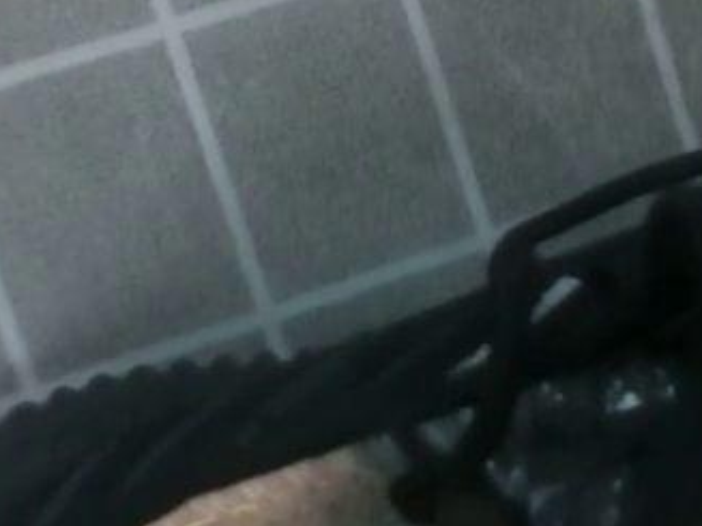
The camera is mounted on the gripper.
direct distance the surface at column 162, row 226–the surface at column 166, row 391 (inches)	1.1
the surface at column 265, row 112 depth estimate (inches)	8.3
estimated depth of the surface at column 413, row 129 (inches)	8.4
range to the surface at column 522, row 260 (inches)	8.1
the surface at column 97, row 149 distance to camera (inches)	8.0
the surface at column 166, row 391 distance to camera (inches)	7.7
the surface at column 162, row 226 z-depth (inches)	8.1
